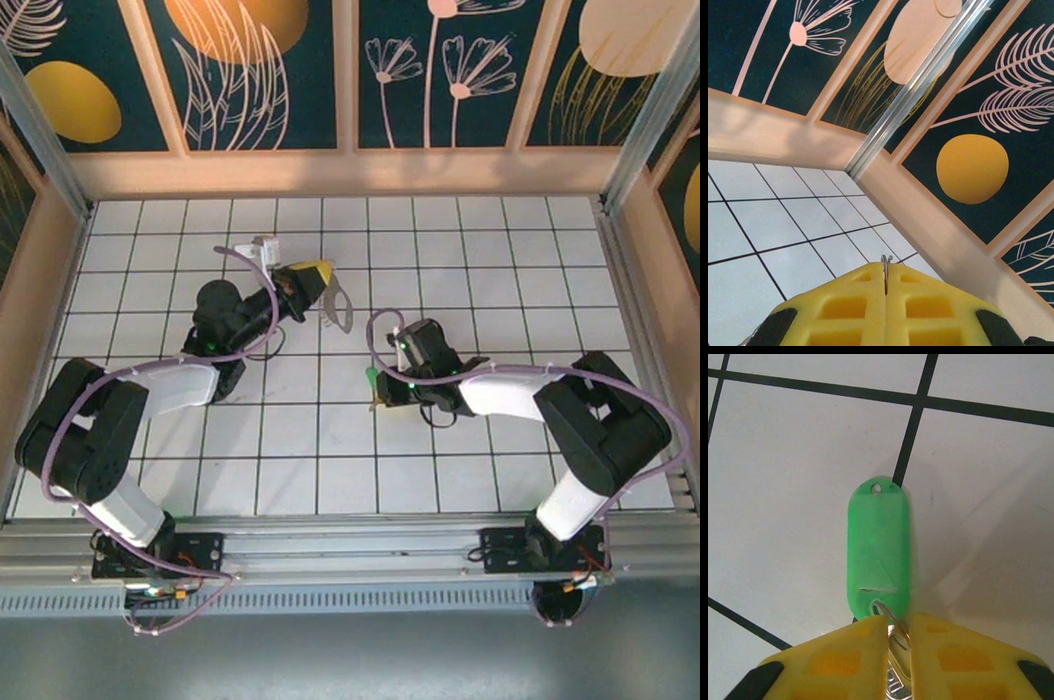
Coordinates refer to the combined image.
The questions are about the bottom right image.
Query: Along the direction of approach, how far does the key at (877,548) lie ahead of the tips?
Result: Projected onto the approach axis, the distance from the fingertips to the key at (877,548) comes to 0.7 inches.
